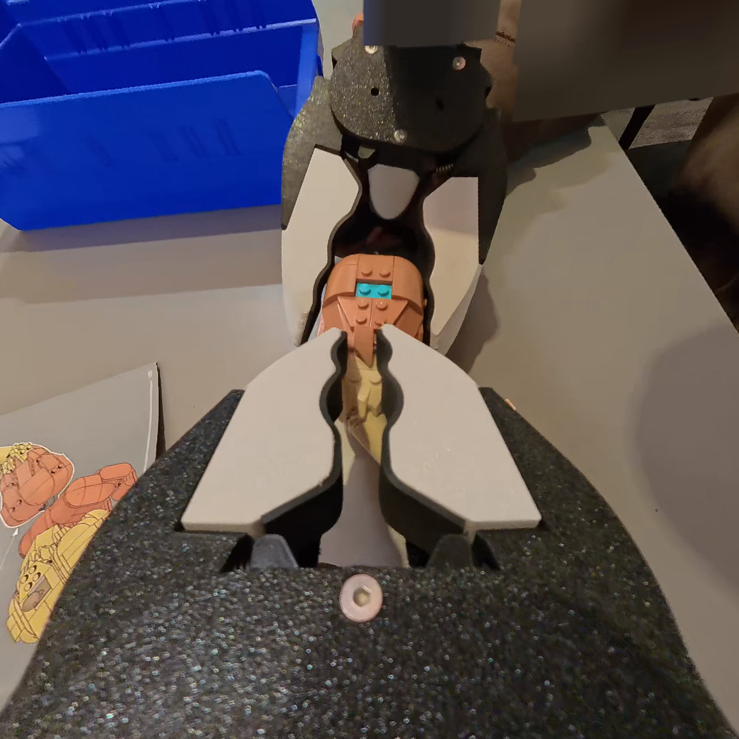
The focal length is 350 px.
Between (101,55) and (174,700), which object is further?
(101,55)

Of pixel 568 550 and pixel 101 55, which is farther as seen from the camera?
pixel 101 55

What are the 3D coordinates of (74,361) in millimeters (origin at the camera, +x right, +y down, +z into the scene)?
(-211, -7, 249)

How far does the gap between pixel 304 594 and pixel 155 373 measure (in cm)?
23.0

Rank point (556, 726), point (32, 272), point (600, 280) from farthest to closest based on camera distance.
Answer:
point (32, 272)
point (600, 280)
point (556, 726)

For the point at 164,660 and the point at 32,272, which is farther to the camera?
the point at 32,272

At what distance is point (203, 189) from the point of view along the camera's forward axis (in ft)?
0.917

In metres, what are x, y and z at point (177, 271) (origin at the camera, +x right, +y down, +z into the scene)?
(-0.155, -0.079, 0.277)

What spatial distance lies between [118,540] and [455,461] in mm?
64

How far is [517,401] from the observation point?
0.211 m

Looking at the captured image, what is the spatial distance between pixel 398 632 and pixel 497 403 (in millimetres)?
58

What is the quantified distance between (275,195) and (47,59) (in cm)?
30.9

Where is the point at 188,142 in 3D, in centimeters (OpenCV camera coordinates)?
(-12.7, -16.0, 23.9)

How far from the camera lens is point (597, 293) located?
0.237 metres

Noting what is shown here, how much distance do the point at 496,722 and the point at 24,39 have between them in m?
0.574

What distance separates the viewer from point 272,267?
0.271 meters

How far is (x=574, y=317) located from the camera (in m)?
0.231

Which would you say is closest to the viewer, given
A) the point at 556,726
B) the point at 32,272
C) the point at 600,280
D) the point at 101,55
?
the point at 556,726

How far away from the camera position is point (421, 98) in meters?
0.156

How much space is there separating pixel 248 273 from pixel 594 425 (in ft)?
0.834

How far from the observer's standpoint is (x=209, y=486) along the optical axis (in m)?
0.070

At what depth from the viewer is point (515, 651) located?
46mm

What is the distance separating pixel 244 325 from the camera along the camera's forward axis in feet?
0.820
